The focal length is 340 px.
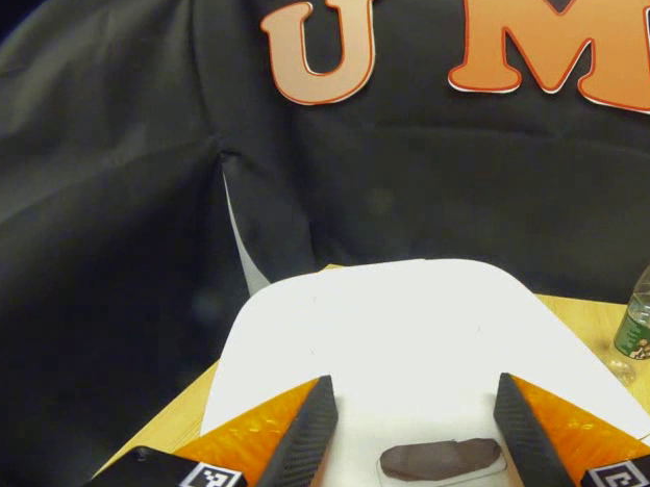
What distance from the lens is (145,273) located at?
71.7cm

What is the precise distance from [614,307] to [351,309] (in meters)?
0.49

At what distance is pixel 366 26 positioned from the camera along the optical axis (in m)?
0.49

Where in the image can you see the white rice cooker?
[398,336]

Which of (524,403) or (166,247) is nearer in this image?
(524,403)

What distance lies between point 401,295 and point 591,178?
0.41 metres

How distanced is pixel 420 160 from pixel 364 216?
19.6 cm

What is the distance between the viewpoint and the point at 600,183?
38.9cm

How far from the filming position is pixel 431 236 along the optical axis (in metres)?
0.63

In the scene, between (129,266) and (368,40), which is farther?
(129,266)

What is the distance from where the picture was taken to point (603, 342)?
0.33 m

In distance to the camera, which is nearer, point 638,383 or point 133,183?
point 638,383

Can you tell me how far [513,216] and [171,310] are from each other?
0.82 meters

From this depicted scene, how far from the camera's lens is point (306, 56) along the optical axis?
23.69 inches

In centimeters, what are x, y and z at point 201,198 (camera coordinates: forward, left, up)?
(85.3, 33.9, 13.9)

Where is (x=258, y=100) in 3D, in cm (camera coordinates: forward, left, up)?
(76.2, 18.6, 40.5)

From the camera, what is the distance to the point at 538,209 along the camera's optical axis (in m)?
0.48

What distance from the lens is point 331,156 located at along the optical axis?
687 millimetres
